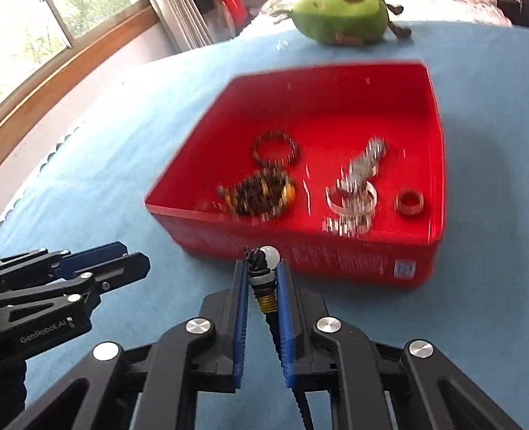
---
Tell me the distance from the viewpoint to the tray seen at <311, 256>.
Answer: 21.9 cm
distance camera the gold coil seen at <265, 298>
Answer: 11.7 cm
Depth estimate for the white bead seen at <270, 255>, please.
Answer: 12.4 cm
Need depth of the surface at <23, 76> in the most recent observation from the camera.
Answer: 105.4 cm
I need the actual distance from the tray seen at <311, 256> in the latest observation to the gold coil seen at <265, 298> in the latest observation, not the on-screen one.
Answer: 10.8 cm
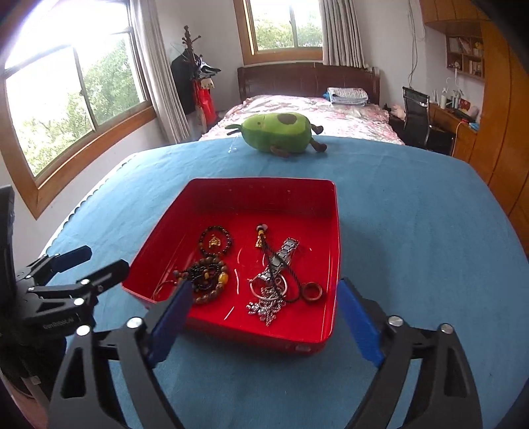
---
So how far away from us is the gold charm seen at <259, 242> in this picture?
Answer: 30.7 cm
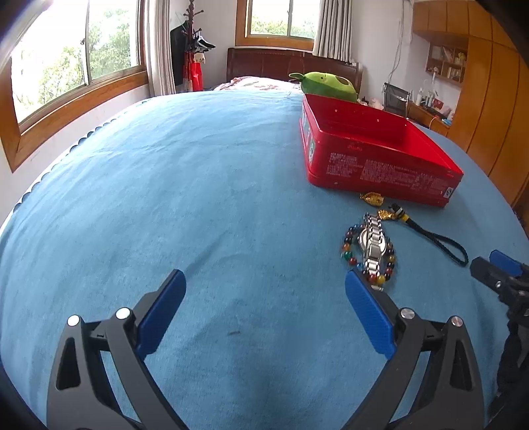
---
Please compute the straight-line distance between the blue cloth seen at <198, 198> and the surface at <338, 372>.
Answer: 20.7 cm
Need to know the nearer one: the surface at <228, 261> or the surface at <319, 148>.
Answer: the surface at <228, 261>
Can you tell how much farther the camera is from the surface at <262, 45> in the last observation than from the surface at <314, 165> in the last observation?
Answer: 170.0 cm
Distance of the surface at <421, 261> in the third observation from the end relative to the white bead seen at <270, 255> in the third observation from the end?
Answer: 11.5 cm
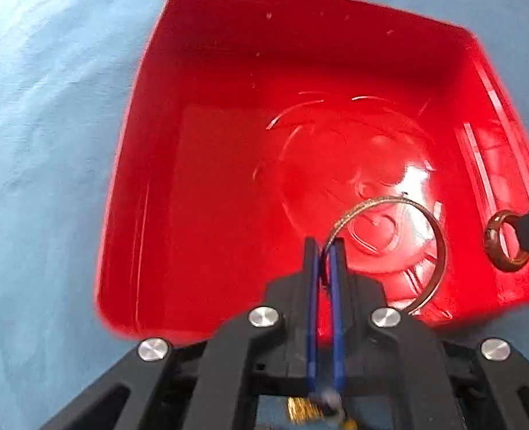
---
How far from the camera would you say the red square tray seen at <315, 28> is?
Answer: 23.2 cm
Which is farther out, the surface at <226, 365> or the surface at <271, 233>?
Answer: the surface at <271, 233>
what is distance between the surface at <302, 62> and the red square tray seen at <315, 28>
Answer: 3.2 cm
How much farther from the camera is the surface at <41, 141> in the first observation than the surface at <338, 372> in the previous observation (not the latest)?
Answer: 105.0 cm
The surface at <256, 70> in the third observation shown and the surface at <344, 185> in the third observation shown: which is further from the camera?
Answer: the surface at <256, 70> in the third observation shown
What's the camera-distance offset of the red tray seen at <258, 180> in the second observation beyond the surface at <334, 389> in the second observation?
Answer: 16.5 cm
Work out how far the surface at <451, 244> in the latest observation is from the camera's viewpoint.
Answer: 21.6 cm
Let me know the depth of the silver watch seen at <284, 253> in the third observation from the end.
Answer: 28.1 cm
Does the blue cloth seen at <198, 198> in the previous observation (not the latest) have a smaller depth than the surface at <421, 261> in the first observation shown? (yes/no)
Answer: no
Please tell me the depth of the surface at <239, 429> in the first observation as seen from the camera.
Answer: 18.4 cm
